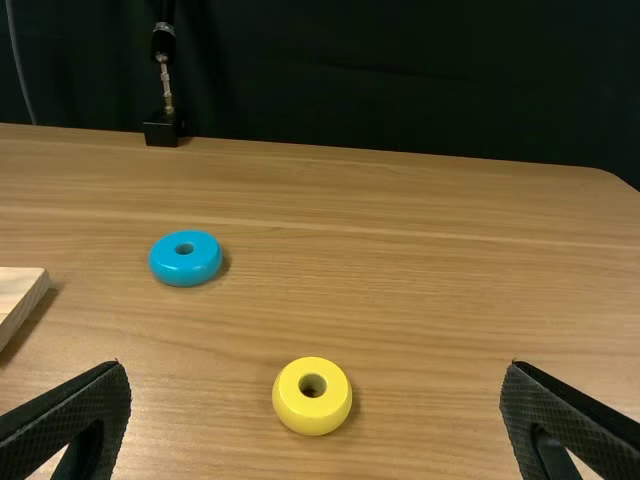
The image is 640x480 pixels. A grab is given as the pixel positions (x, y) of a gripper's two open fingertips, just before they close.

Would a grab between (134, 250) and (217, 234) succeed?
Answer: No

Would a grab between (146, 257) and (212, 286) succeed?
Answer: Yes

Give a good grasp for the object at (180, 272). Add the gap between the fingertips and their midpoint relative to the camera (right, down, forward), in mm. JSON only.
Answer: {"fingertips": [[137, 271], [233, 256]], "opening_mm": 83, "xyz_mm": [-113, 20, 347]}

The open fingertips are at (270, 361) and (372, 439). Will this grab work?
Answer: Yes

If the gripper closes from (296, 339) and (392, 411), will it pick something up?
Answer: No

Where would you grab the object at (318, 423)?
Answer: [[256, 395], [366, 410]]

